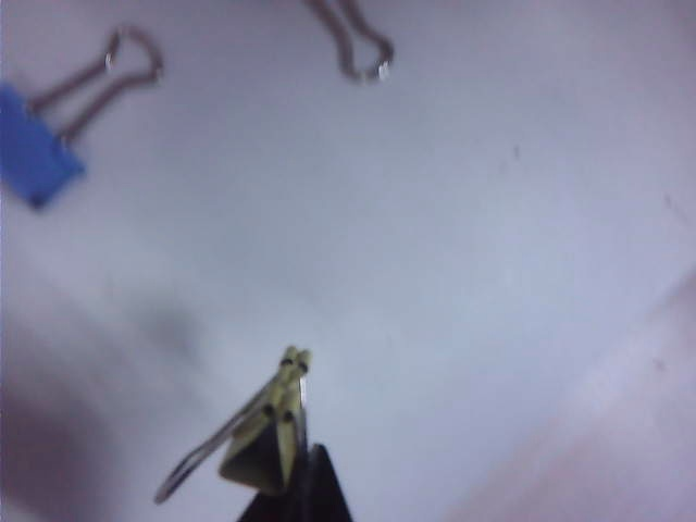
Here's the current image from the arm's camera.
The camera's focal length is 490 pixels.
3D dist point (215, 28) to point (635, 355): 0.156 m
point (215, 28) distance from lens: 0.128 m
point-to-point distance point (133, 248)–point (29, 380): 0.041 m
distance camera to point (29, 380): 0.124 m
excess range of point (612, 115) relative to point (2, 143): 0.038 m
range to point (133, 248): 0.127 m
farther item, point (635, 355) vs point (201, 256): Point (635, 355)
